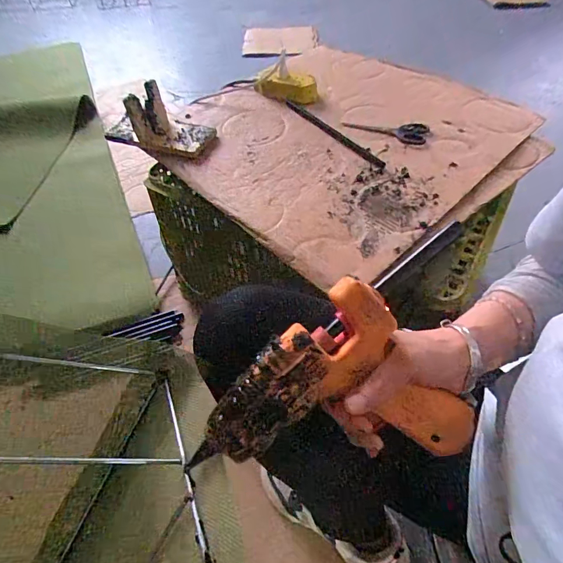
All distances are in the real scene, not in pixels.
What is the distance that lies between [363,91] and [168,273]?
1.921ft

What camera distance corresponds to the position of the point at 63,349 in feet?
2.572

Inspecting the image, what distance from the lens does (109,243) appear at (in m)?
1.201

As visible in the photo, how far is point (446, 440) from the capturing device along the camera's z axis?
308mm

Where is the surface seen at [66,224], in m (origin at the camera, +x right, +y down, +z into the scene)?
(-0.611, -0.161, 1.134)

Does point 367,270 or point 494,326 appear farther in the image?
point 367,270

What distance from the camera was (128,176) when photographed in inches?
47.93

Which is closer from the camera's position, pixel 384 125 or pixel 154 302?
pixel 384 125

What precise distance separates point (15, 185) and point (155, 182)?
71.3 centimetres

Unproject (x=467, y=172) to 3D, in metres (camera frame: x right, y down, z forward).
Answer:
(0.292, -0.171, 0.629)

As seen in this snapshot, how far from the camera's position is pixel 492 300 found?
0.337 m

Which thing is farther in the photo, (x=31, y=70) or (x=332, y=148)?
(x=31, y=70)

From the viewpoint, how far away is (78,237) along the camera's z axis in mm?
1157

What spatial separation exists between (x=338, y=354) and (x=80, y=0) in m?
2.479

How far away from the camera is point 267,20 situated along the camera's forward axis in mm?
2203

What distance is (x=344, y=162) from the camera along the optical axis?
0.664 metres

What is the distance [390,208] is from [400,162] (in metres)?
0.109

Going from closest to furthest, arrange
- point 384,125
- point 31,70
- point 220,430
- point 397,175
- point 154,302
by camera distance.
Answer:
point 220,430 < point 397,175 < point 384,125 < point 154,302 < point 31,70

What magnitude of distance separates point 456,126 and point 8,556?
2.885 feet

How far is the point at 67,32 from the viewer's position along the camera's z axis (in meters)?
1.992

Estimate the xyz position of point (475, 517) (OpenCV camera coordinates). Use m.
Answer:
(0.162, 0.197, 0.333)

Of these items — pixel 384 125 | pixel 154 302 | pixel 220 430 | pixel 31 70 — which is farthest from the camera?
pixel 31 70

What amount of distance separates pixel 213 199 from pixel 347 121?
0.307 m
